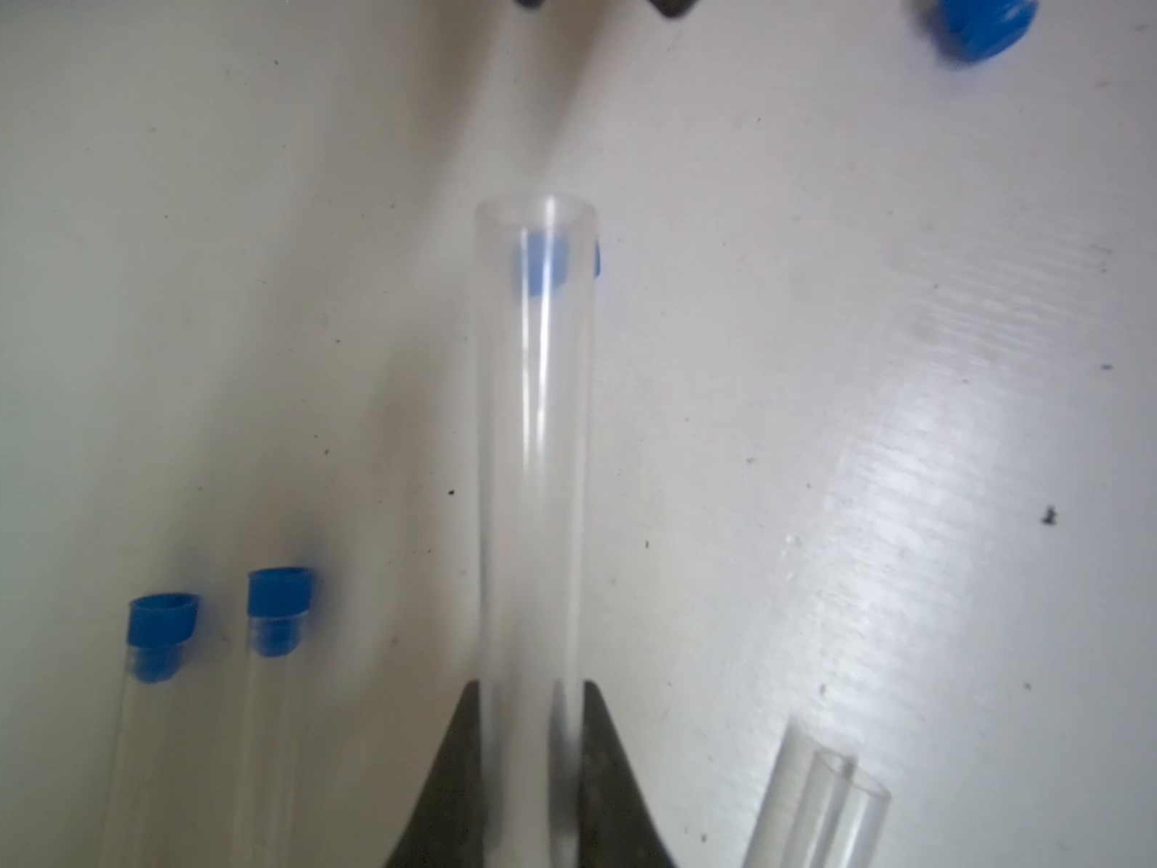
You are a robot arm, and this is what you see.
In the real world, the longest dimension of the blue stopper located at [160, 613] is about 2.6 centimeters.
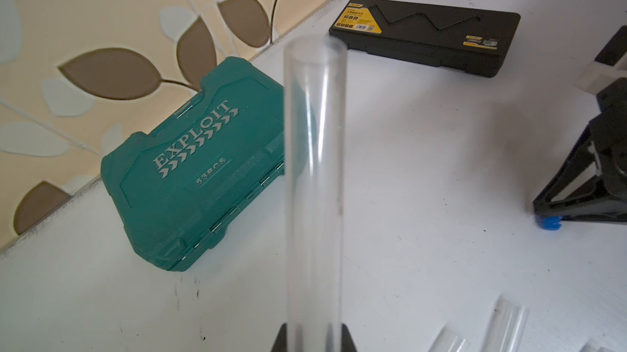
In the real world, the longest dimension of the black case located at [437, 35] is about 23.9 centimeters.
